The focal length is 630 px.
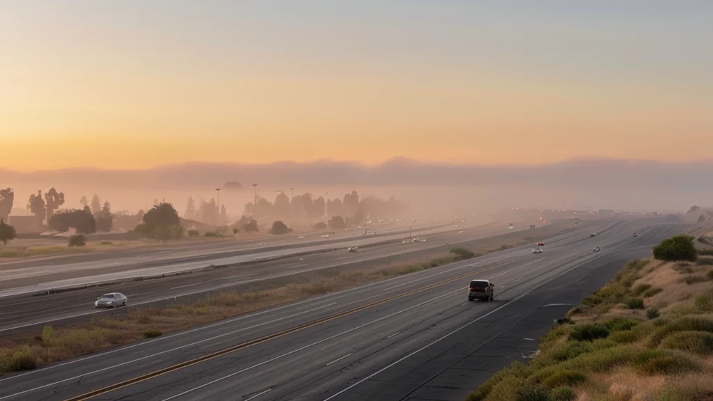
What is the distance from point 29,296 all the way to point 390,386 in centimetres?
5582

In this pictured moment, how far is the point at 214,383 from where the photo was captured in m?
29.4

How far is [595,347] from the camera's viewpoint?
27438mm

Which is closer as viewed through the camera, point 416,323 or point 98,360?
point 98,360

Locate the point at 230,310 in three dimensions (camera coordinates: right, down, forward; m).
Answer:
(-11.35, 9.97, 57.00)

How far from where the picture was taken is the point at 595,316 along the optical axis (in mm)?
44406

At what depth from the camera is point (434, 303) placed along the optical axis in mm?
57906

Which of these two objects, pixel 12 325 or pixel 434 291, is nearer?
pixel 12 325

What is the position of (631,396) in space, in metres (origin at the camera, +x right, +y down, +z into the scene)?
(7.39, 5.26, 16.94)

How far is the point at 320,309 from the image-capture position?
56.1 meters

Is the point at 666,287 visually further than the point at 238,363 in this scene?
Yes

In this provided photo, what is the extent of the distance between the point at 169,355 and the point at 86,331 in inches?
430

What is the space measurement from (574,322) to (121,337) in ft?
101

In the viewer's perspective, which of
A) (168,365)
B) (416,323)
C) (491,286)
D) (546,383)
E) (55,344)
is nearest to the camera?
(546,383)

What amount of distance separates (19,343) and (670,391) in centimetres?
4096

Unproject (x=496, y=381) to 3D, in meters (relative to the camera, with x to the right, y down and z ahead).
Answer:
(5.65, 7.31, 25.53)

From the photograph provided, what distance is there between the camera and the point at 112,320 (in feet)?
166

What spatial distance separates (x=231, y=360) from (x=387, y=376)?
921cm

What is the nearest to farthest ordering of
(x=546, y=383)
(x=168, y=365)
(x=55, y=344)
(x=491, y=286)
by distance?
1. (x=546, y=383)
2. (x=168, y=365)
3. (x=55, y=344)
4. (x=491, y=286)

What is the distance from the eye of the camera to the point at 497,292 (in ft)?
222

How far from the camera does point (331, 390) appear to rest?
28000 mm

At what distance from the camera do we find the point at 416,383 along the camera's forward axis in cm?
2905

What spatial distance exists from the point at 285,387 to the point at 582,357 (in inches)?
507
